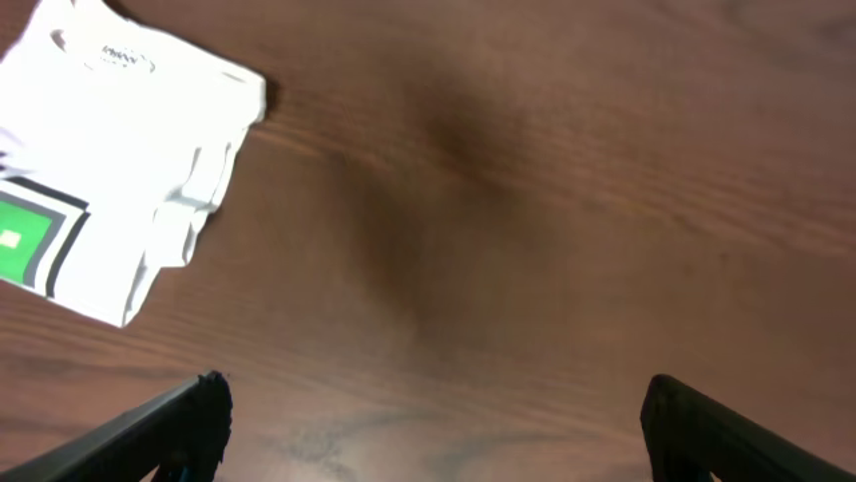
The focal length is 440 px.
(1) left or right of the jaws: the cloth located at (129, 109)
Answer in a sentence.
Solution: For alignment with the cloth located at (129, 109), the direction of travel is left.
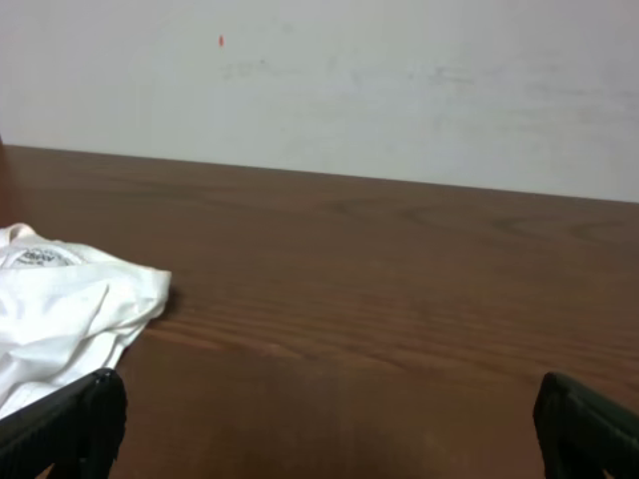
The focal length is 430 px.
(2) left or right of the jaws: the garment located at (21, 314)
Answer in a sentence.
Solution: For alignment with the garment located at (21, 314), the direction of travel is left.
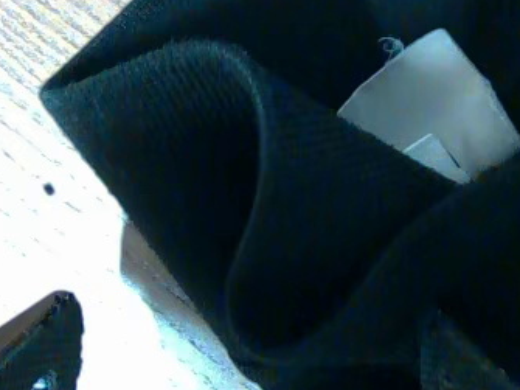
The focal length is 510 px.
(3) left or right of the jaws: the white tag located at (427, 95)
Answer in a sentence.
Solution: For alignment with the white tag located at (427, 95), the direction of travel is right.
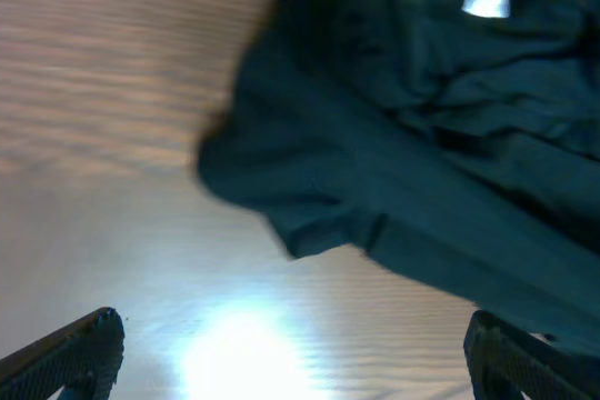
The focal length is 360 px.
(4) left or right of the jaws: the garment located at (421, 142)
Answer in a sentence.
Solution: For alignment with the garment located at (421, 142), the direction of travel is right.
